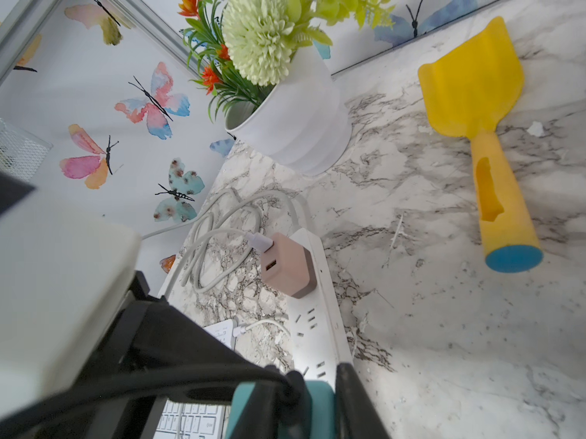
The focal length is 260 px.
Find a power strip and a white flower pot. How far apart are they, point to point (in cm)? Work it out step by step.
Power strip: at (315, 323), depth ≈ 21.7 cm
White flower pot: at (297, 129), depth ≈ 27.4 cm
Gap across the image ≈ 17.2 cm
Depth gap = 27.4 - 21.7 = 5.7 cm
Distance = √(gap across the image² + depth gap²) = √(17.2² + 5.7²) = 18.1 cm
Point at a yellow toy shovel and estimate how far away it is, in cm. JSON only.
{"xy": [471, 83], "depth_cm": 22.4}
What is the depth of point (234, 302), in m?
0.36
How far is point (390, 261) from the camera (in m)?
0.22
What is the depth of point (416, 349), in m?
0.18
